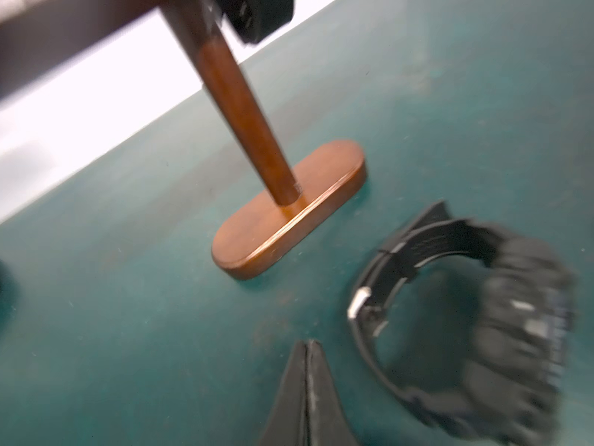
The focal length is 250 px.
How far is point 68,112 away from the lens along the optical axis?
386 mm

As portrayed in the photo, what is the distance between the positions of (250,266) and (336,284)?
0.053 m

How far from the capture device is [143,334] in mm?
167

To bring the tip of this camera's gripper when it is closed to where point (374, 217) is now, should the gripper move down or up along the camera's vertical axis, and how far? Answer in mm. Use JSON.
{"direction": "up", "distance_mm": 51}

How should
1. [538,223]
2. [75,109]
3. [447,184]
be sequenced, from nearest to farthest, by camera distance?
[538,223] < [447,184] < [75,109]

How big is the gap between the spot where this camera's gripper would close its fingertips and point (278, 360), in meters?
0.035

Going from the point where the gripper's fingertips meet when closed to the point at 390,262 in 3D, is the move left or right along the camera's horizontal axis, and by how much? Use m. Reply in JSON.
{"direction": "right", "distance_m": 0.038}

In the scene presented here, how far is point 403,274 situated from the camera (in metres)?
0.117

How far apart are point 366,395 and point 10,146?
0.540 meters

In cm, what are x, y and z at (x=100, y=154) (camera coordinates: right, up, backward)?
(-32.5, 10.6, -42.5)

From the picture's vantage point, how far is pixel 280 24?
0.108 metres

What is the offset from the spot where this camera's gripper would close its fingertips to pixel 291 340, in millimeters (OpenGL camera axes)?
(-7, -8, -32)

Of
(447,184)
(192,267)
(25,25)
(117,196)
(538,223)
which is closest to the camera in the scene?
(25,25)

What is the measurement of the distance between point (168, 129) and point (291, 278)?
0.326 m

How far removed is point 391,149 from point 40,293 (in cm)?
33.1

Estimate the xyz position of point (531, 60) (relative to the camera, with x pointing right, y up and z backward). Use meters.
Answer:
(0.178, 0.116, -0.179)

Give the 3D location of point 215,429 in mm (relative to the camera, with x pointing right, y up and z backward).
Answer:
(-37, -88, -118)

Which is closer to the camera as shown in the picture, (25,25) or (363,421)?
(25,25)

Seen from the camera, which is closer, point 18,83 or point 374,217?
point 18,83

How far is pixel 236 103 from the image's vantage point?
11.8cm

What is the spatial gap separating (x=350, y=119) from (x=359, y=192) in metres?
0.085

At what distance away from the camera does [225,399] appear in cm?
12.4

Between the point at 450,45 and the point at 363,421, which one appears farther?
the point at 450,45

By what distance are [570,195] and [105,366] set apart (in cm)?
27.5

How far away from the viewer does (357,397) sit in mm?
105

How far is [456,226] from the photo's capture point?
0.338ft

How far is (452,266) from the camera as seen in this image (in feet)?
0.389
